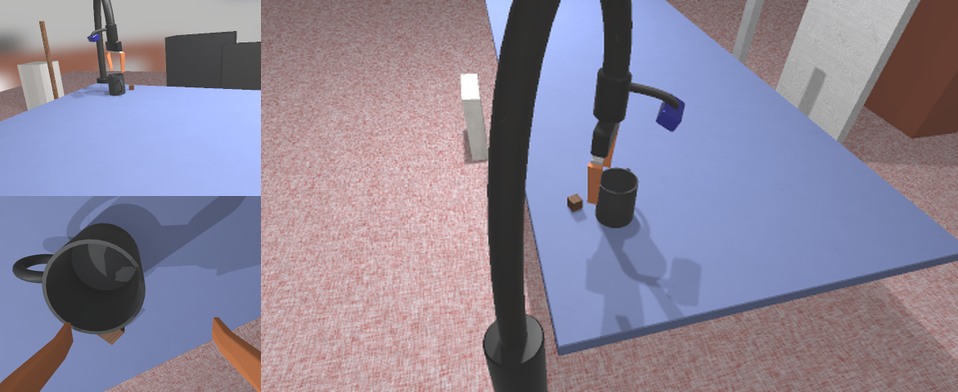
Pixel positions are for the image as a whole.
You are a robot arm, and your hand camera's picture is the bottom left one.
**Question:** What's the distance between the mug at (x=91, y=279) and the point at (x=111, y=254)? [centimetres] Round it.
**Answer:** Approximately 4 cm

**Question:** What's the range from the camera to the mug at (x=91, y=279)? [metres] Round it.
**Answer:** Approximately 0.27 m

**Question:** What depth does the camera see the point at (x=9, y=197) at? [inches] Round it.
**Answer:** Approximately 9 in

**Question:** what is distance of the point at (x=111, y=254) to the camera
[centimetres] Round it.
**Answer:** Approximately 26 cm

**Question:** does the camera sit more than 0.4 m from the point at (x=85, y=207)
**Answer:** No

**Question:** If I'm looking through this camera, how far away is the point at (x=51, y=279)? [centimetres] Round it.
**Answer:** Approximately 19 cm

